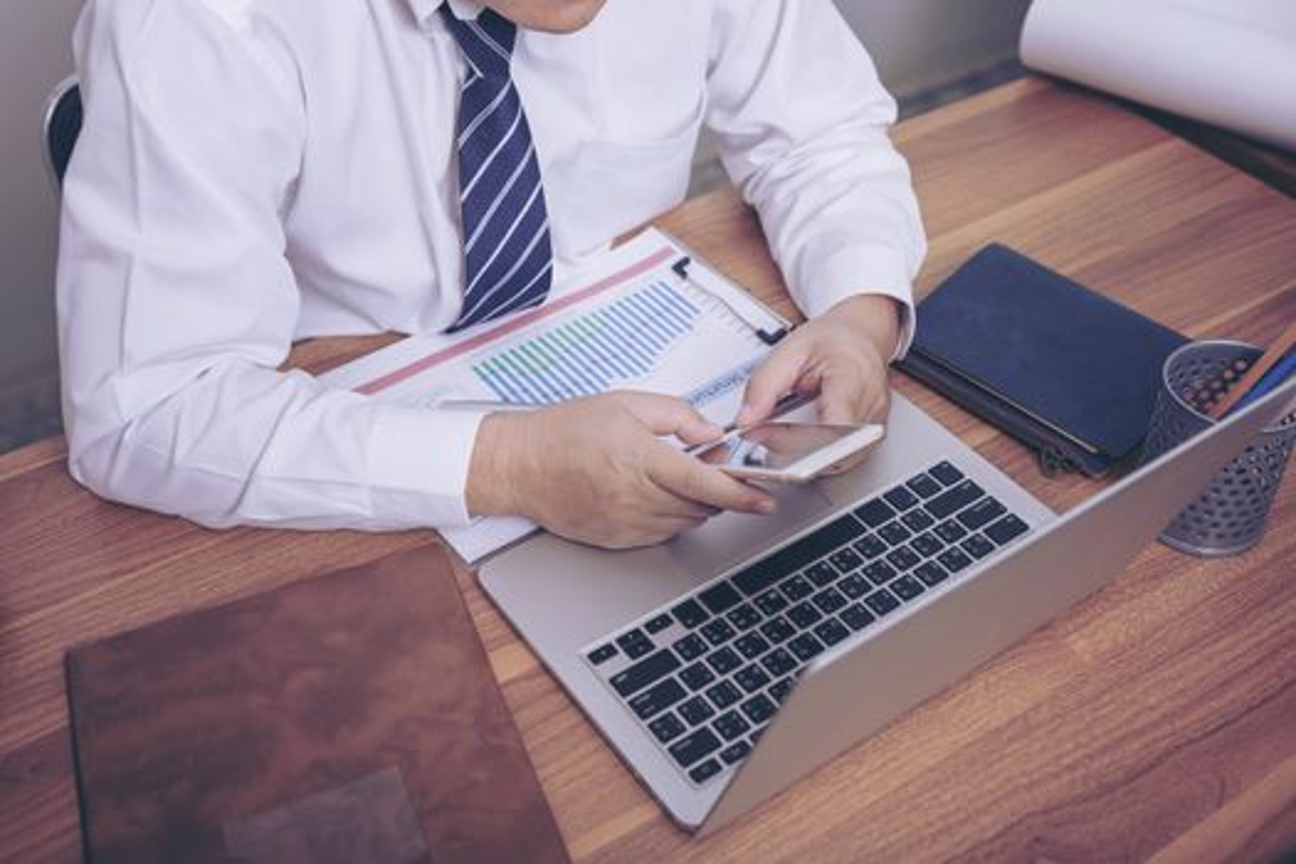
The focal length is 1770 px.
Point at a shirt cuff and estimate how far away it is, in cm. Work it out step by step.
Location: (423, 465)
Edges: (415, 524), (428, 411)
Apparent span = √((428 − 415)² + (524 − 411)²) = 114 px
True span ≈ 6.9 cm
Depth = focal length × true span ÷ apparent span = 1770 × 6.9 ÷ 114 = 107.1 cm
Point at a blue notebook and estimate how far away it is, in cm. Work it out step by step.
Location: (1042, 359)
Edges: (924, 302), (1151, 413)
Apparent span = √((1151 − 924)² + (413 − 302)²) = 253 px
True span ≈ 16.8 cm
Depth = focal length × true span ÷ apparent span = 1770 × 16.8 ÷ 253 = 117.5 cm
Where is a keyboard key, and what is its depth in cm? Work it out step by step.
Location: (798, 554)
Edges: (739, 586), (857, 522)
Apparent span = √((857 − 739)² + (586 − 522)²) = 134 px
True span ≈ 7.9 cm
Depth = focal length × true span ÷ apparent span = 1770 × 7.9 ÷ 134 = 104.4 cm
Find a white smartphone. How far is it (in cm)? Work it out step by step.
Location: (791, 450)
Edges: (697, 457), (882, 438)
Apparent span = √((882 − 697)² + (457 − 438)²) = 186 px
True span ≈ 10.6 cm
Depth = focal length × true span ÷ apparent span = 1770 × 10.6 ÷ 186 = 100.9 cm
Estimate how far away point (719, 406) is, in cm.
114.3
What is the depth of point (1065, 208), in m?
1.333
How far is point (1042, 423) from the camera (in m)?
1.125
